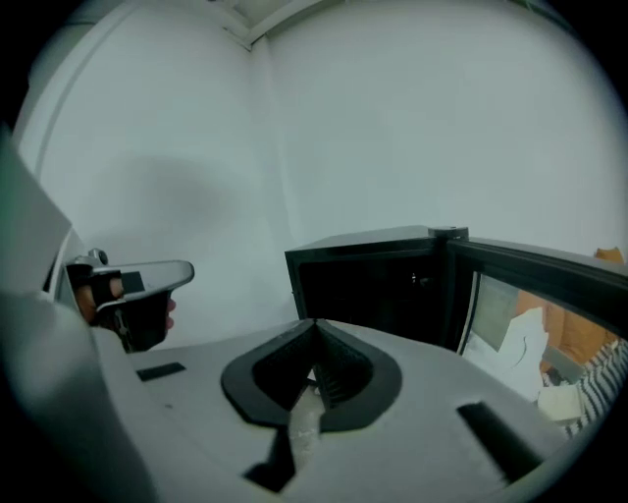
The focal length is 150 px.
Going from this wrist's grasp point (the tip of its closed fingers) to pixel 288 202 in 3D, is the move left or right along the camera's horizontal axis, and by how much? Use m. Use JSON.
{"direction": "left", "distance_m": 0.127}

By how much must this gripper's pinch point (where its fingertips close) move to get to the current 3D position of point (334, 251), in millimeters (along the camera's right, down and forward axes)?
(52, -46, 231)

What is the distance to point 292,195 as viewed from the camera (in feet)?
2.426

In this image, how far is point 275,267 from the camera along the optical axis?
33.24 inches

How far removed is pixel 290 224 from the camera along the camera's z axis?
30.52 inches

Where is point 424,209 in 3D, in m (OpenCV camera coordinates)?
(0.458, -0.163, 0.525)

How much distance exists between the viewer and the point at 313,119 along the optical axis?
1.992 feet

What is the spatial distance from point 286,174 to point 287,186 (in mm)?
66

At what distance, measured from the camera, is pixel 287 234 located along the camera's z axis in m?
0.794

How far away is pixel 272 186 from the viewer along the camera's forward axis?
30.28 inches

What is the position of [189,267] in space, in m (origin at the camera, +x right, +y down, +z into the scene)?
(-0.155, 0.023, 0.152)

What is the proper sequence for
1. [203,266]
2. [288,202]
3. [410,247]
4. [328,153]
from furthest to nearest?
[288,202] > [328,153] > [203,266] > [410,247]

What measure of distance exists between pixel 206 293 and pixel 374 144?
91.9 centimetres

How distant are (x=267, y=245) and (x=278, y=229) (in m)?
0.110

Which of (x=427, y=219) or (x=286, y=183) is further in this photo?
(x=286, y=183)

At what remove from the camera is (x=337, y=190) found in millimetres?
651

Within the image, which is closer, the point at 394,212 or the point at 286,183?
the point at 394,212

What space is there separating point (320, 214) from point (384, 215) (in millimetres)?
294

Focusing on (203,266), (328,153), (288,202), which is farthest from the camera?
(288,202)

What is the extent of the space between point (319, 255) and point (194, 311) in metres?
0.502

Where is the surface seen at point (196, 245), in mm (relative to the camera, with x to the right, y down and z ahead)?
(-467, -15, 498)

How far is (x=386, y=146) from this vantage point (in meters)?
0.522

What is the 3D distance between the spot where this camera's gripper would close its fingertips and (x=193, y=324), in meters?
0.573

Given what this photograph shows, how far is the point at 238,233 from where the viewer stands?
0.681 m

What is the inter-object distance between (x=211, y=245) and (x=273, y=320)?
0.506 meters

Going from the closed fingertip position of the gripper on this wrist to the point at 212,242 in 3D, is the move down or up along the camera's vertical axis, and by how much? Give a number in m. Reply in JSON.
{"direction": "up", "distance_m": 0.081}

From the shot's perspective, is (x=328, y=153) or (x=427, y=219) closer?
(x=427, y=219)
